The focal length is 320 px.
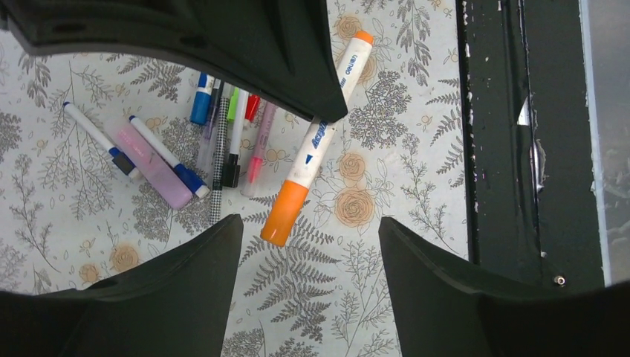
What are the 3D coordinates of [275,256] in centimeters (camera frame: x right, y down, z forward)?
(-4.1, 7.5, 32.0)

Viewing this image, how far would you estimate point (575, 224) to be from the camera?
1.033 feet

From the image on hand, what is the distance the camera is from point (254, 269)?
32.0cm

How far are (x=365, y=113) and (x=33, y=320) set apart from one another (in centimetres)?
31.3

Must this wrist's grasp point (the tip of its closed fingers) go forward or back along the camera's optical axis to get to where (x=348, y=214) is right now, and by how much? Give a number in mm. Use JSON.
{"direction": "forward", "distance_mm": 173}

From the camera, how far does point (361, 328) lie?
314 millimetres

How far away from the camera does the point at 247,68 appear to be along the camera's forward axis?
0.388 ft

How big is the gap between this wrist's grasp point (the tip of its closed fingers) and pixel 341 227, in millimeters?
176

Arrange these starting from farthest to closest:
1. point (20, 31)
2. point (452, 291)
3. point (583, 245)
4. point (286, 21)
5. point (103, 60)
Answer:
point (103, 60) > point (583, 245) > point (286, 21) > point (20, 31) > point (452, 291)

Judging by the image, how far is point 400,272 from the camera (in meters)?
0.114

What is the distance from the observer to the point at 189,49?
10.8 centimetres

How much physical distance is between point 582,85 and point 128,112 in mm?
472

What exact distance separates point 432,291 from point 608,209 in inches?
13.78

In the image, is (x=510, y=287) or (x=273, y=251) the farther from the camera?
(x=273, y=251)

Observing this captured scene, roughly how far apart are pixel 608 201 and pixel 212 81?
41.7 cm

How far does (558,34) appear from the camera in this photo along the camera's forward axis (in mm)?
329

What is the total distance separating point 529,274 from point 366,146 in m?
0.204

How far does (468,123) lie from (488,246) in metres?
0.126

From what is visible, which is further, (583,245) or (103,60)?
(103,60)

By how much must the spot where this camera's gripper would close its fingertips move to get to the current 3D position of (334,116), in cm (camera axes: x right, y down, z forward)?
(1.1, -5.1, 0.7)

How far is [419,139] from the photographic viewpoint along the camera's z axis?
327mm

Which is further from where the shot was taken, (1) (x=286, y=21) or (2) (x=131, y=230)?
(2) (x=131, y=230)

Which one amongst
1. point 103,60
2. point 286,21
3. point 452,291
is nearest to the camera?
point 452,291

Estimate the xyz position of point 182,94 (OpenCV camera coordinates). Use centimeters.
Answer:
(-14.1, -9.1, 33.3)

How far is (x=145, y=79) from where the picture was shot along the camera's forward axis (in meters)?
0.335

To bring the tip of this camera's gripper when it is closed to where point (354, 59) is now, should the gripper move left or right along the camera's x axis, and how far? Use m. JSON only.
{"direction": "right", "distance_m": 0.022}

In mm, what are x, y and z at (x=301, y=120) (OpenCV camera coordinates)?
(-16, -64, 330)
